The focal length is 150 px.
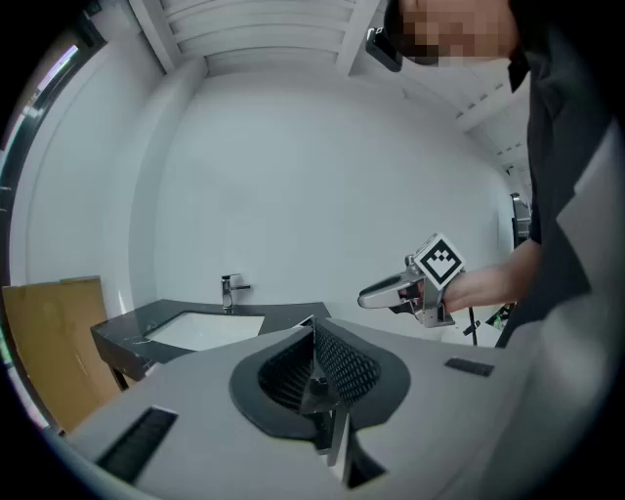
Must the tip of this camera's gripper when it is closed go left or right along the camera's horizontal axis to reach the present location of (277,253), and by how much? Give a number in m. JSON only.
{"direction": "left", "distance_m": 0.204}

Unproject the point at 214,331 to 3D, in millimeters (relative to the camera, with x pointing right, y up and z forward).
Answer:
(-391, -327, 470)

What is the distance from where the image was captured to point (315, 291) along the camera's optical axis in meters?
0.81

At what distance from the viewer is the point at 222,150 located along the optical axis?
72.9 cm

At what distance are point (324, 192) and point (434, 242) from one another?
0.71 m

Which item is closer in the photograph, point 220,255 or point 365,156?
point 220,255

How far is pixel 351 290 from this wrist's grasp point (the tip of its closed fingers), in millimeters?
782

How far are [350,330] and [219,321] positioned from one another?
705 mm

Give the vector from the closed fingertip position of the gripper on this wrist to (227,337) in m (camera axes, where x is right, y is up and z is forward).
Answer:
(-0.321, -0.267, 0.329)

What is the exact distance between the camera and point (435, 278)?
0.19m

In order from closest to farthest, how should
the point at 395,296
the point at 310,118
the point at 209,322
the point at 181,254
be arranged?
the point at 395,296 → the point at 209,322 → the point at 181,254 → the point at 310,118

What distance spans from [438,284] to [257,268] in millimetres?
771

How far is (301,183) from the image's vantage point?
79.8 centimetres

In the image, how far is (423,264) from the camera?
0.646ft

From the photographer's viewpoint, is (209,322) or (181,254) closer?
(209,322)

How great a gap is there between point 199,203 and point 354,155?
987 millimetres

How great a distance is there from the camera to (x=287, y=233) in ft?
2.59

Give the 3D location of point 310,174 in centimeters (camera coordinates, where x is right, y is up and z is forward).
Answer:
(-2.3, 43.4, 80.4)

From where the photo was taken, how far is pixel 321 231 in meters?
0.81

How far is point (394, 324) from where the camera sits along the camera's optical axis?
0.87 metres

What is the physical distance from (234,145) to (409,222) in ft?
4.06

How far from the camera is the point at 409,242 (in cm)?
89.1

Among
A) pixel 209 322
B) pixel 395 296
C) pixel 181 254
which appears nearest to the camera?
pixel 395 296

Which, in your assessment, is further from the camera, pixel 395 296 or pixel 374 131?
pixel 374 131

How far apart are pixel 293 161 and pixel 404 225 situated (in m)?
0.81

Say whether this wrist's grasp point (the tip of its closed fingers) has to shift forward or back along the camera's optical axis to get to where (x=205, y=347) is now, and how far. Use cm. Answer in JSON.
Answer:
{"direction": "forward", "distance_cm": 24.9}

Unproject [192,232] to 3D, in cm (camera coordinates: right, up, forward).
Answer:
(-70.1, 9.1, 71.1)
